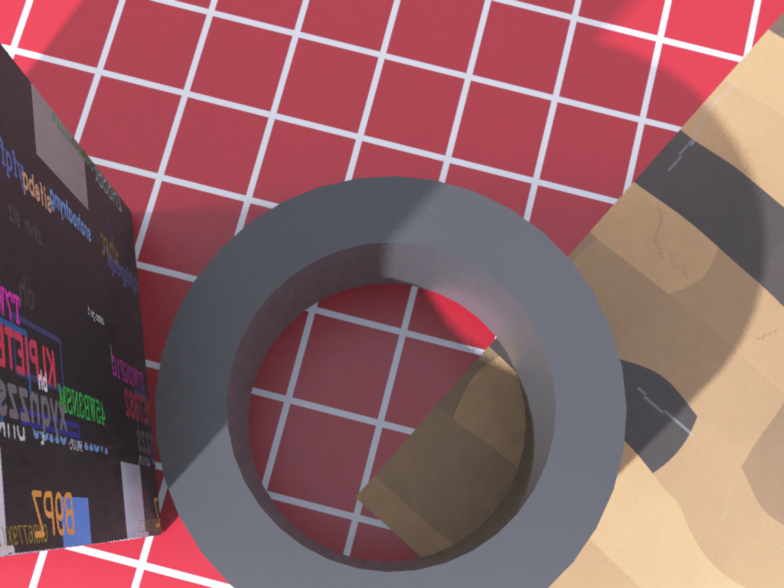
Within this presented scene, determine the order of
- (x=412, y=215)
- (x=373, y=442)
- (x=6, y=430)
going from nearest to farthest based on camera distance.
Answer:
(x=6, y=430), (x=412, y=215), (x=373, y=442)

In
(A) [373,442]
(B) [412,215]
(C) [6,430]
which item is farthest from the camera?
(A) [373,442]

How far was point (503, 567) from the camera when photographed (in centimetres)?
24.6

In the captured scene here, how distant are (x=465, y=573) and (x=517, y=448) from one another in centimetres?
6.0

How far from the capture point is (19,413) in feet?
0.591

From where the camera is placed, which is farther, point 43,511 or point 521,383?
point 521,383

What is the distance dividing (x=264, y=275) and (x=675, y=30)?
0.152 m

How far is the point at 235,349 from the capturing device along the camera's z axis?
0.254 meters

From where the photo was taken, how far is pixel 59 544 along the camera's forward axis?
19.3 centimetres

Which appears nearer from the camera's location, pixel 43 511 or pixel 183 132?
pixel 43 511

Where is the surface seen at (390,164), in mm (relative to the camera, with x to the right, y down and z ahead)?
(-1, -37, 314)

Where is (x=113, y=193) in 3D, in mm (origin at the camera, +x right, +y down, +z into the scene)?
(-73, -26, 286)

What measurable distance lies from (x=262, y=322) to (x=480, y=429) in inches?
2.75

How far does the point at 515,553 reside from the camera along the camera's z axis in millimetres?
246

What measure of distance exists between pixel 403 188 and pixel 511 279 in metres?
0.034

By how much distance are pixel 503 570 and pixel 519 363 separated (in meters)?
0.065

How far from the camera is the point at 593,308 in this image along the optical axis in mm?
258

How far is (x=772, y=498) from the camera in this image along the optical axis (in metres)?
0.298

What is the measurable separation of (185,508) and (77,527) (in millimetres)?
42

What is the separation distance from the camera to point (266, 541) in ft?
0.806

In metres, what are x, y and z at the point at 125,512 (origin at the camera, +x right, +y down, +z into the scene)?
(-0.061, 0.050, 0.251)

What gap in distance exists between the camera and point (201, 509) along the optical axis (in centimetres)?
24.7
